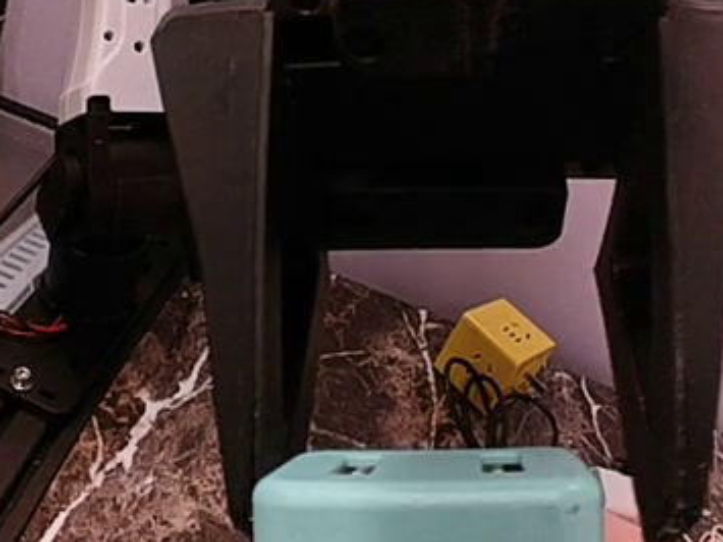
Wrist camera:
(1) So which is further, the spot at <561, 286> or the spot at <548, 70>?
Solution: the spot at <561, 286>
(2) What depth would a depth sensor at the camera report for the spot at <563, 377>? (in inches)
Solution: 23.7 inches
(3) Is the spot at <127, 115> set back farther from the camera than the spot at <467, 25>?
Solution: yes
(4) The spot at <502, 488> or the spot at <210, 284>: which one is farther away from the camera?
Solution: the spot at <210, 284>
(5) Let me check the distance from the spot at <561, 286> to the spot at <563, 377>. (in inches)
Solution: 3.3 inches
